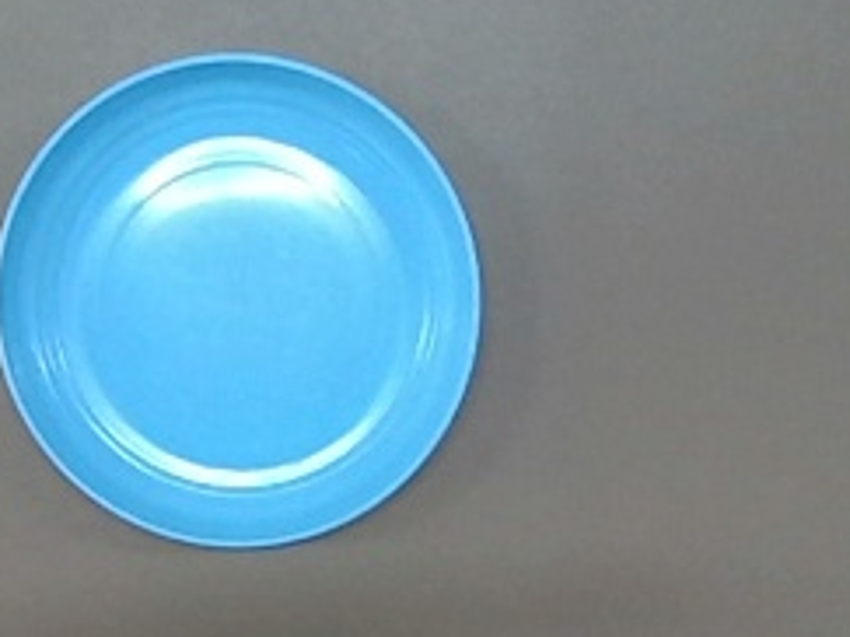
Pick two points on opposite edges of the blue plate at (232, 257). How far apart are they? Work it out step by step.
Physical span ≈ 19.7 cm
Edge pixels: (236, 57), (236, 544)
Span in the image = 544 - 57 = 487 px
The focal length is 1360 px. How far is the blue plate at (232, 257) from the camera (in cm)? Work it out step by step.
Distance = focal length · physical span / span in the image = 1360 · 19.7 / 487 = 55.0 cm
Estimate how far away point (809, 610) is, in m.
0.594
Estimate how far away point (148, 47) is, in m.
0.553
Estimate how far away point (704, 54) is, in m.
0.551
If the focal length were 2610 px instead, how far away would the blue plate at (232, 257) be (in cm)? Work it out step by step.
Distance = focal length · physical span / span in the image = 2610 · 19.7 / 487 = 105.6 cm
